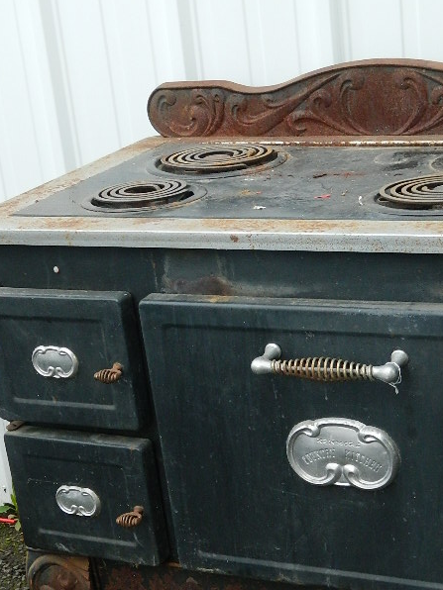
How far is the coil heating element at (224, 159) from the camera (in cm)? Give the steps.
Edges: (157, 166), (277, 153)
Real span ≈ 20.0 cm
Apparent span = sqrt((277 - 157)^2 + (166 - 153)^2) = 121 px
Focal length ≈ 1200 px
Distance = focal length * real span / apparent span = 1200 * 20.0 / 121 = 198.3 cm
